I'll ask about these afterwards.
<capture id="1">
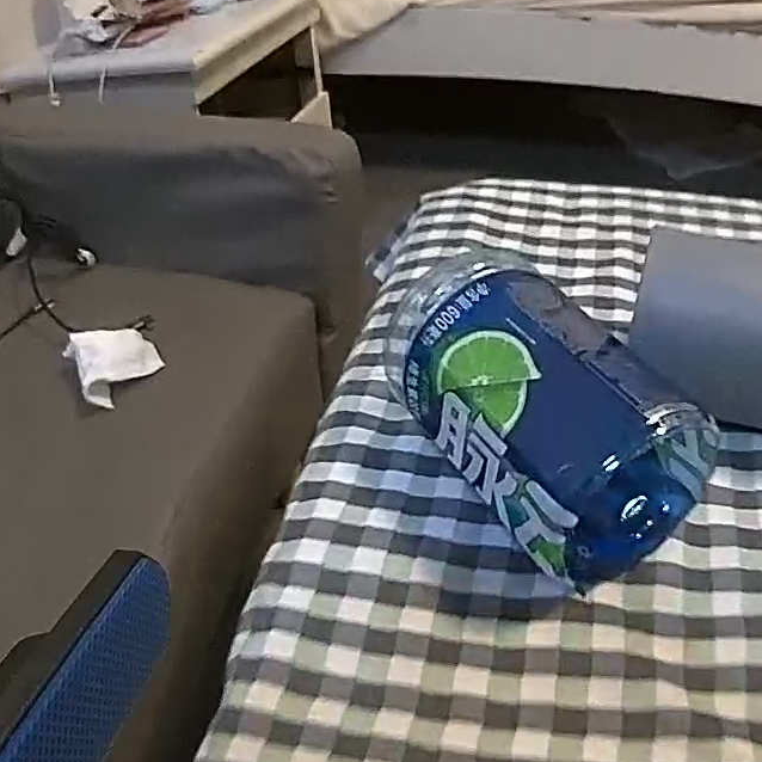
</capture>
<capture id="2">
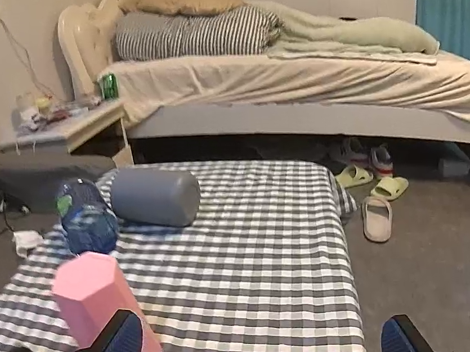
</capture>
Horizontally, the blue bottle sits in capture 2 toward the left.
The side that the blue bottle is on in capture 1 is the right.
